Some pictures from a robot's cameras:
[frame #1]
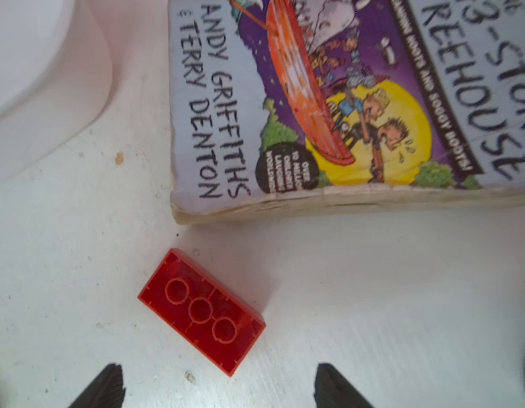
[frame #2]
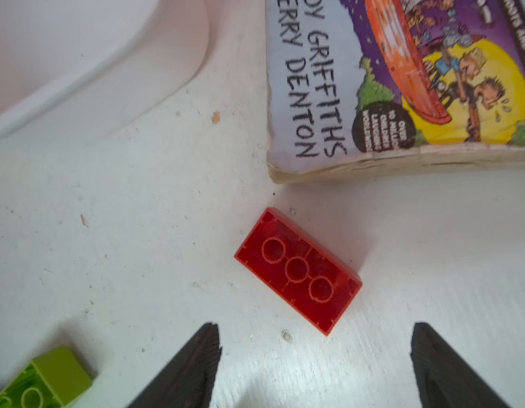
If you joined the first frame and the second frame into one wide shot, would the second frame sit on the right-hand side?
No

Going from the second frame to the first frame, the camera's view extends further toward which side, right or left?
Right

